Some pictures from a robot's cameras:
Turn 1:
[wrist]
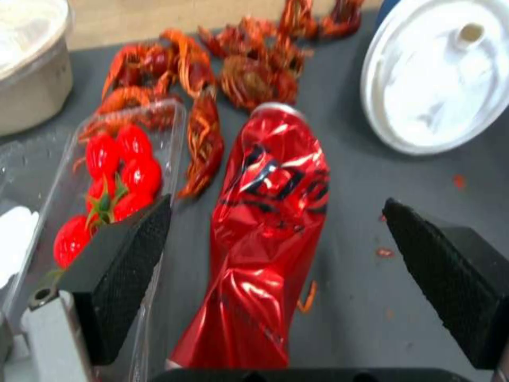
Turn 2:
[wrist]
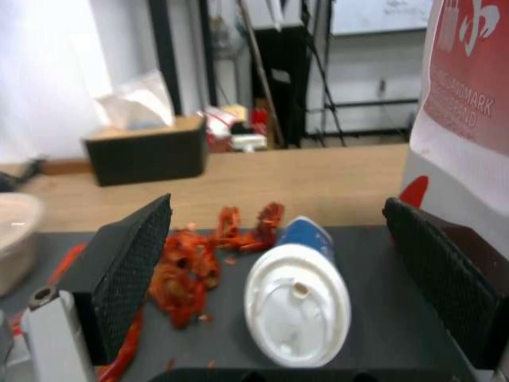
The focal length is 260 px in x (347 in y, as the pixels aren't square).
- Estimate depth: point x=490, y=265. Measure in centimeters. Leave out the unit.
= 8
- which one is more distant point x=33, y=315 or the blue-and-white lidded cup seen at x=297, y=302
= blue-and-white lidded cup seen at x=297, y=302
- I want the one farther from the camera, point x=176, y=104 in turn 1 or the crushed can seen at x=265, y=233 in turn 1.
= point x=176, y=104 in turn 1
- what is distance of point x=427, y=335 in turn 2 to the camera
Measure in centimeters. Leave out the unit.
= 24
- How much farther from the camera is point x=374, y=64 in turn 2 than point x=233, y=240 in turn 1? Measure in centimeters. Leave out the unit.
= 221
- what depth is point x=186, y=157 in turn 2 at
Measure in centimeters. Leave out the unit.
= 55
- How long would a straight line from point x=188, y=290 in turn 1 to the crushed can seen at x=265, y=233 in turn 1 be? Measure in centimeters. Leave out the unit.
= 7
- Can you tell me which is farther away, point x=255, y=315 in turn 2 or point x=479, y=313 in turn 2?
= point x=255, y=315 in turn 2
